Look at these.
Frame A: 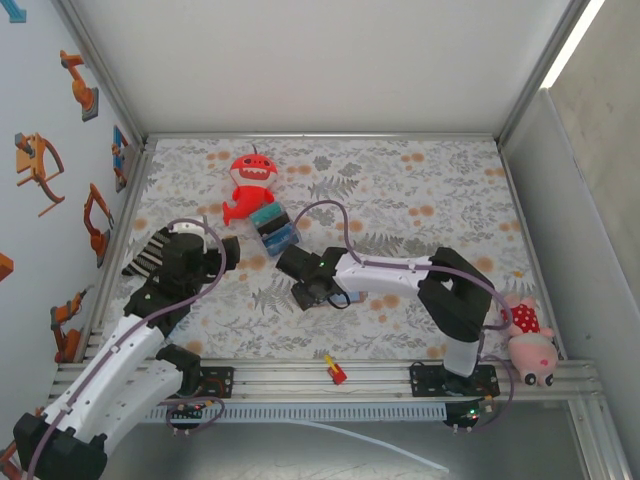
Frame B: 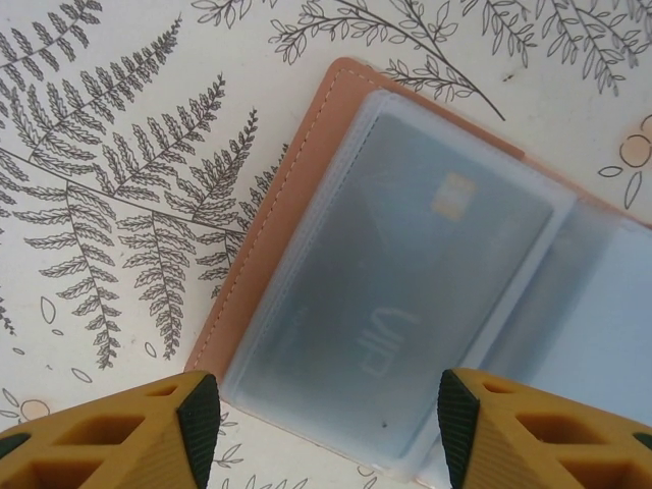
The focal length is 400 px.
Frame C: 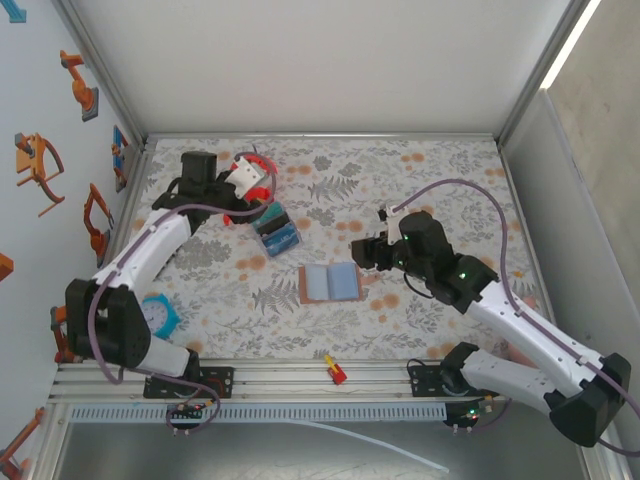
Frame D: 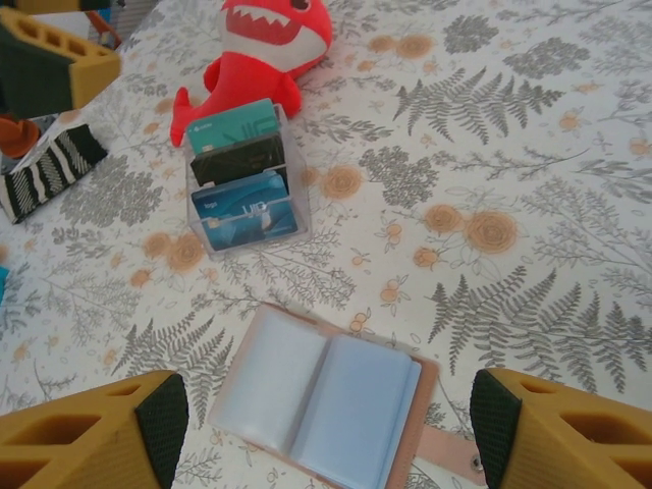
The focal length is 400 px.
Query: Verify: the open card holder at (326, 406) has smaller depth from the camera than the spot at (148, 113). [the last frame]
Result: yep
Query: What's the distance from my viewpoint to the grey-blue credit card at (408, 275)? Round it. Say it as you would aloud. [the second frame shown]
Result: eleven centimetres
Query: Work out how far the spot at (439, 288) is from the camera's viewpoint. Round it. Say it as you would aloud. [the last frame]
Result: thirty-two centimetres
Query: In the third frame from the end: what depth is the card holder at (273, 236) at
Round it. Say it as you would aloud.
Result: twelve centimetres
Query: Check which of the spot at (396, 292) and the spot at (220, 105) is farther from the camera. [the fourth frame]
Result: the spot at (220, 105)
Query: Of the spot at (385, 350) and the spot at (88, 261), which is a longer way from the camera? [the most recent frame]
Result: the spot at (88, 261)
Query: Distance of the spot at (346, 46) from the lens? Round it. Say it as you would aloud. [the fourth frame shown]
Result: forty-nine centimetres
